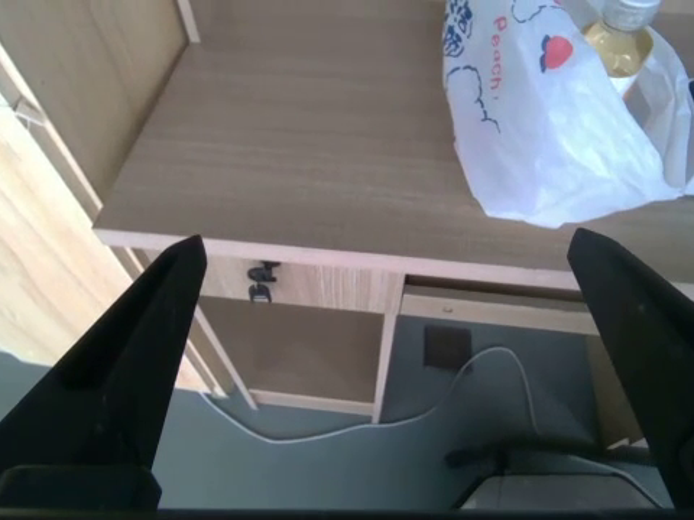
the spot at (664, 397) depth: 9.4 cm
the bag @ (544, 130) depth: 40.3 cm
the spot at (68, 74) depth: 45.8 cm
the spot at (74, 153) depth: 48.1 cm
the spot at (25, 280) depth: 69.6 cm
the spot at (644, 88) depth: 48.5 cm
